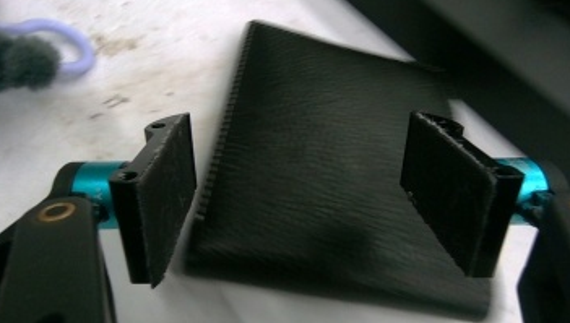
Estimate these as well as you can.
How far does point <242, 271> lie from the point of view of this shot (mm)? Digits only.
103
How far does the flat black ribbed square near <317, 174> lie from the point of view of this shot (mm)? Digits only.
123
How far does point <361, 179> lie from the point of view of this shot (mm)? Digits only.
123
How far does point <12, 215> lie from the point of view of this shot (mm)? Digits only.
106
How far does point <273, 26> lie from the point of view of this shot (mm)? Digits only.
160
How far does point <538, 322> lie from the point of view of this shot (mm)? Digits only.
68
